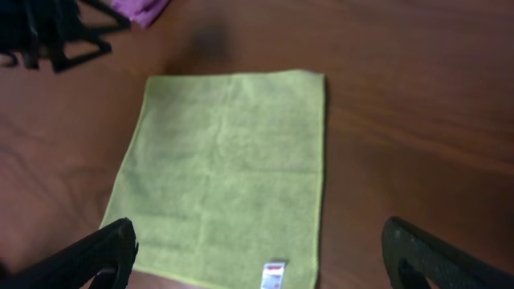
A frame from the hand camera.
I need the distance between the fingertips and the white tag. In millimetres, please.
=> 223 mm
